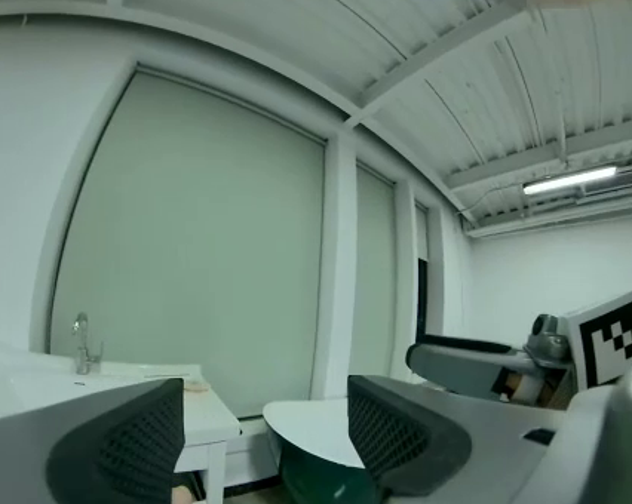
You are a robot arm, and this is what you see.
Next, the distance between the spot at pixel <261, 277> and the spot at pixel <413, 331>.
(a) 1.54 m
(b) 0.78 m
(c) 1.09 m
a
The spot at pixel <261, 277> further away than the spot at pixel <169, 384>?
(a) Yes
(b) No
a
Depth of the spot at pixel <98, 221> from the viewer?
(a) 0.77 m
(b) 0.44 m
a
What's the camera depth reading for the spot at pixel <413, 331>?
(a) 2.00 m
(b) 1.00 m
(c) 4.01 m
a
